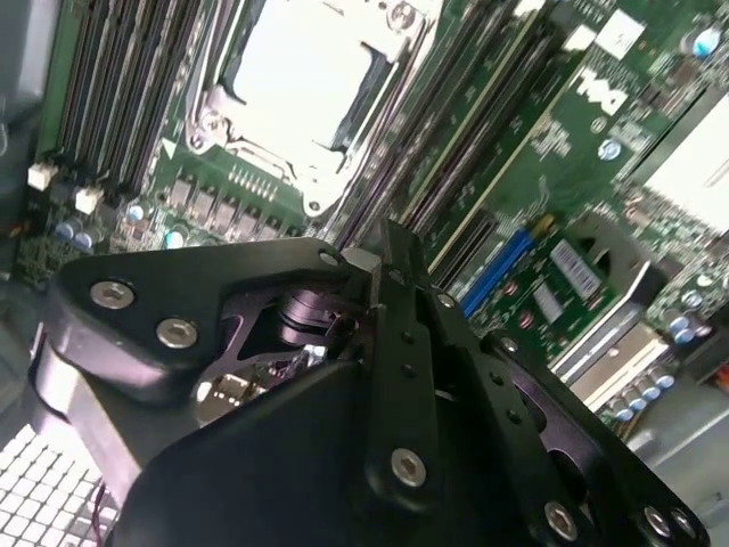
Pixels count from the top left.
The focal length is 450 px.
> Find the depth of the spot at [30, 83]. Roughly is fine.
Depth: 18 centimeters.
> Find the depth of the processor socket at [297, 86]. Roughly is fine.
Depth: 17 centimeters.
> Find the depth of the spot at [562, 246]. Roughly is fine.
Depth: 17 centimeters.
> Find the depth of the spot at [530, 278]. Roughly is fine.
Depth: 18 centimeters.
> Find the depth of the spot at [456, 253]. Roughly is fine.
Depth: 21 centimeters.
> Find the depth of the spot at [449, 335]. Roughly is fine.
Depth: 12 centimeters.
